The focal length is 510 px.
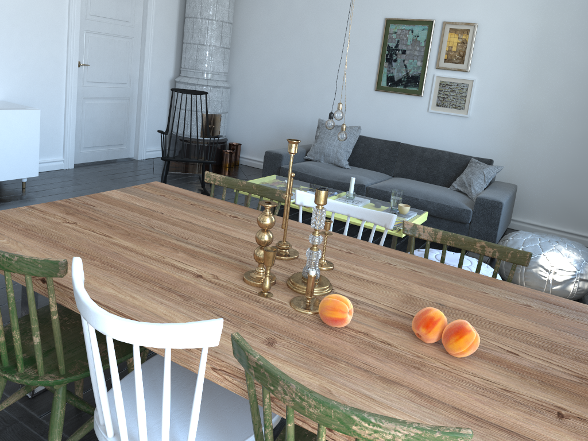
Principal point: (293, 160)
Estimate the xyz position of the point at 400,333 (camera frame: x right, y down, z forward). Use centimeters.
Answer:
(28, 45, 132)

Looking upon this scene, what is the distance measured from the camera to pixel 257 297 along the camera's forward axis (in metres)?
1.42

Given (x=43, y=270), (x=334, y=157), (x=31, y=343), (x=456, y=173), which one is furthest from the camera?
(x=334, y=157)

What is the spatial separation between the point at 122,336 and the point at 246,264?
65 centimetres

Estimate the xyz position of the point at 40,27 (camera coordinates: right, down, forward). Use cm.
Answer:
(-248, -130, 494)

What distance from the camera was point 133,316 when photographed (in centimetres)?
123

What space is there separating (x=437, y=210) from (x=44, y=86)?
13.1 ft

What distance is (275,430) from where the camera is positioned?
6.31 ft

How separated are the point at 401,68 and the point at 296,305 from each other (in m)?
4.65

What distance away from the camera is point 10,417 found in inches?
71.7

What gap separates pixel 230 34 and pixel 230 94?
80 cm

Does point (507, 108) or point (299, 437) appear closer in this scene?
point (299, 437)

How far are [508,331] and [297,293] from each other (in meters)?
0.60

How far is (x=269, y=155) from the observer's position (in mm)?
5256

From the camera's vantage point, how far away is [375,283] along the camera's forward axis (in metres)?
1.62

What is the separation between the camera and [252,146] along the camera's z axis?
676 centimetres

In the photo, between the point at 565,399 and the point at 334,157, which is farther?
the point at 334,157

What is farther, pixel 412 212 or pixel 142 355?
pixel 412 212

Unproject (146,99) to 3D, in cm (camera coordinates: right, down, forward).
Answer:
(-183, -75, 626)

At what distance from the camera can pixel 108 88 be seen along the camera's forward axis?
584cm

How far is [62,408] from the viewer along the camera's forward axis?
4.71ft

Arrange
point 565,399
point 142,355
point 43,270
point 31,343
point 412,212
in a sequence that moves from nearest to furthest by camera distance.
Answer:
1. point 565,399
2. point 43,270
3. point 31,343
4. point 142,355
5. point 412,212

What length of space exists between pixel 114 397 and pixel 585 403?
1.03 m
